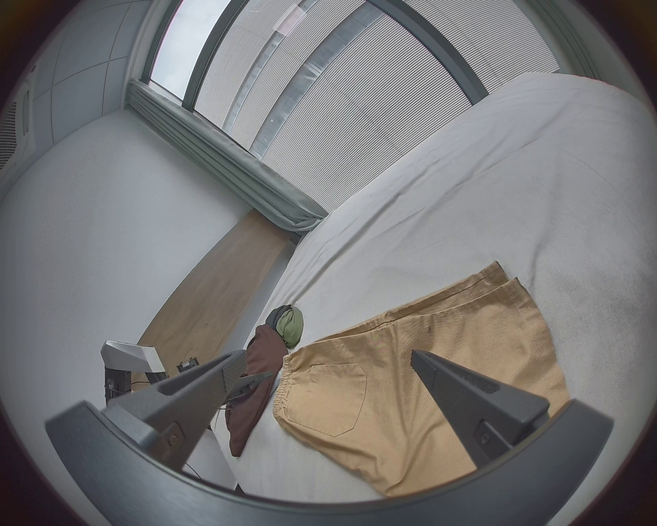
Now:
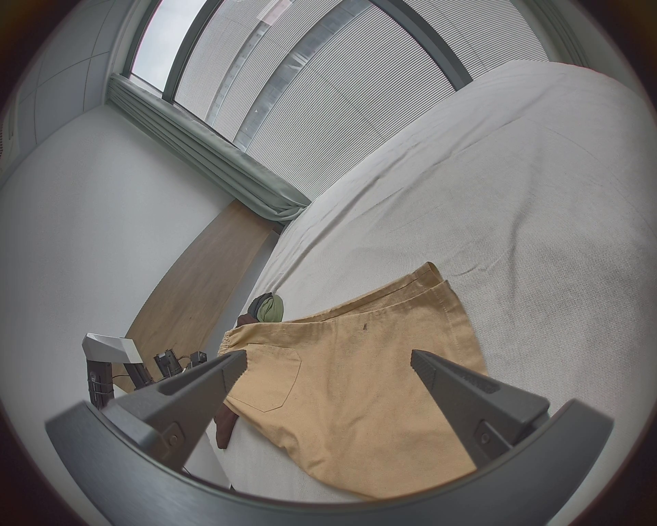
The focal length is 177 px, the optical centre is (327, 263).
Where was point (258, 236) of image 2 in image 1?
[275, 246]
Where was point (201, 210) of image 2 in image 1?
[219, 218]
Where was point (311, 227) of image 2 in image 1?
[330, 240]
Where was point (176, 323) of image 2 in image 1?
[192, 329]
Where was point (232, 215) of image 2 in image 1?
[250, 224]
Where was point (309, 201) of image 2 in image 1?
[326, 213]
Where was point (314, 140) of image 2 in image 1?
[333, 153]
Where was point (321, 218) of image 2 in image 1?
[340, 232]
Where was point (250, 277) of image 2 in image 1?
[266, 286]
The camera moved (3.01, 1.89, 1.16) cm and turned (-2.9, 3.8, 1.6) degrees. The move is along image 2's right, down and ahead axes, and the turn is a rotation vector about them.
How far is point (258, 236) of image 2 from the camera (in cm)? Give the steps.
Same point in image 1: (275, 246)
Lens distortion: small
Corrected for the turn = (275, 246) rotated by (2.9, -3.8, -1.6) degrees = (261, 238)
Shift in x = 261 - 258 = 3 px, too small to triangulate
Estimated depth: about 127.6 cm
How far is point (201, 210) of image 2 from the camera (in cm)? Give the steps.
Same point in image 1: (219, 218)
Lens distortion: too large to triangulate
Estimated depth: about 106.8 cm
